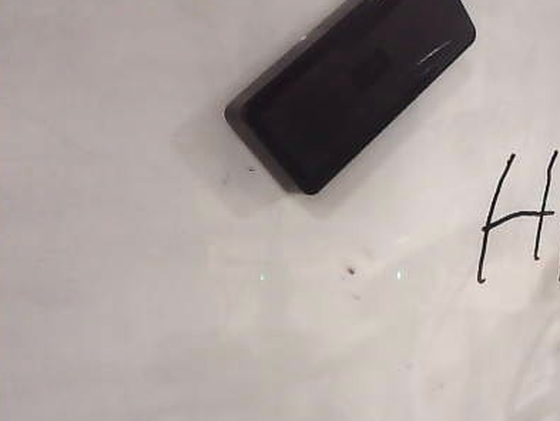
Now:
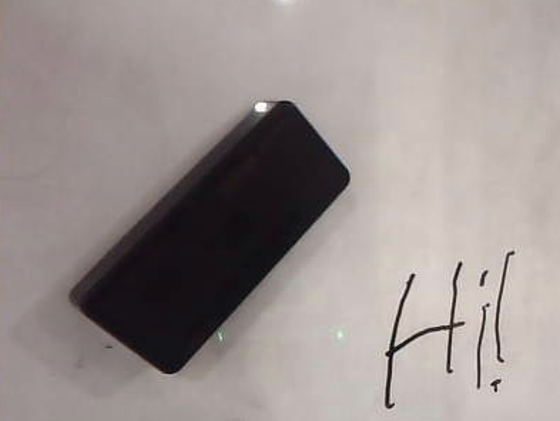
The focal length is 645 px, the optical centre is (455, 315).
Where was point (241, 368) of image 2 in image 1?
[358, 216]
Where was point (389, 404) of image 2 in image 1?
[481, 279]
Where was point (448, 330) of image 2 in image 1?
[538, 217]
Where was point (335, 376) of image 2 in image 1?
[437, 241]
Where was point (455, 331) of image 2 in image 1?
[544, 219]
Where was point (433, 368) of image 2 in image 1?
[522, 252]
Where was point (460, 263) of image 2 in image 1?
[556, 152]
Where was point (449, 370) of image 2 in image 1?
[536, 257]
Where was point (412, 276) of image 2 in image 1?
[512, 156]
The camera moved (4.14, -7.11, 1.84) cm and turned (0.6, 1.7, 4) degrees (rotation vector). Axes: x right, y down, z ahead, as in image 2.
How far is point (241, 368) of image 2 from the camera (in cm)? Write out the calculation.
Same point in image 1: (358, 216)
Lens distortion: small
With the camera's turn undone = (358, 216) rotated by (-0.6, -1.7, -4) degrees = (332, 230)
Disparity in y = 230 - 368 = -138 px
Pixels from centre = 230 - 315 = -85 px
Depth = (focal length * move down - pixels from centre * move ahead) / disparity = (645 * (-7.11) - (-85) * 1.84) / (-138) = (-4585.95 - (-156.4)) / (-138) = -4429.55 / (-138) = 32.1 cm
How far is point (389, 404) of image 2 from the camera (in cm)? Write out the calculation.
Same point in image 1: (481, 279)
Lens distortion: small
With the camera's turn undone = (481, 279) rotated by (-0.6, -1.7, -4) degrees = (460, 285)
Disparity in y = 285 - 404 = -119 px
Pixels from centre = 285 - 315 = -30 px
Depth = (focal length * move down - pixels from centre * move ahead) / disparity = (645 * (-7.11) - (-30) * 1.84) / (-119) = (-4585.95 - (-55.2)) / (-119) = -4530.75 / (-119) = 38.1 cm
